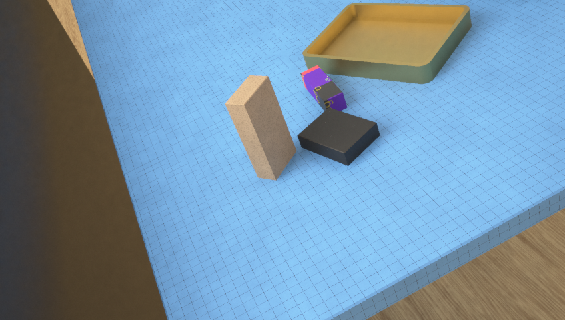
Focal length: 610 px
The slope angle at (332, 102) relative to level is 90 deg.
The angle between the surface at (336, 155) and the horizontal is 90 deg.
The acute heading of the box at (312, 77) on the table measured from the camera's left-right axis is 71 deg.
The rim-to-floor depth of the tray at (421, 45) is 2 cm.
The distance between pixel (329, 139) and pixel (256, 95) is 11 cm.
